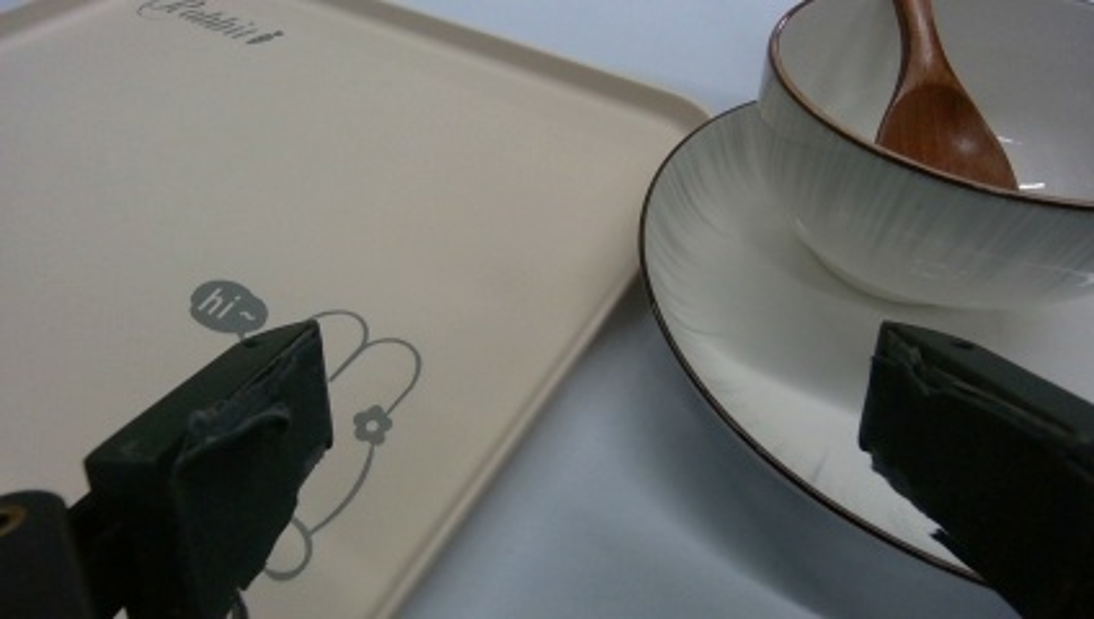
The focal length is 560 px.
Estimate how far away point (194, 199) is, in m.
0.226
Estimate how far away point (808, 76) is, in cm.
18.0
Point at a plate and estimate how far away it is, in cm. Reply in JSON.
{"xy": [770, 328], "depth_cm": 17.6}
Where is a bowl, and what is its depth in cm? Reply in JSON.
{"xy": [935, 238], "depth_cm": 12.9}
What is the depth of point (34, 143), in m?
0.251
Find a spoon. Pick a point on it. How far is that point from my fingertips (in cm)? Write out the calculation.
Where the fingertips would meet: at (590, 341), depth: about 11.2 cm
Spoon: at (935, 130), depth: about 17.0 cm
Forward = object depth - fingertip depth = 17.0 - 11.2 = 5.8 cm
Right of the fingertips: about 11.0 cm
Down from the fingertips: about -6.1 cm
Total distance = sqrt(forward^2 + right^2 + down^2) = sqrt(5.8^2 + 11.0^2 + (-6.1)^2) = 13.9 cm
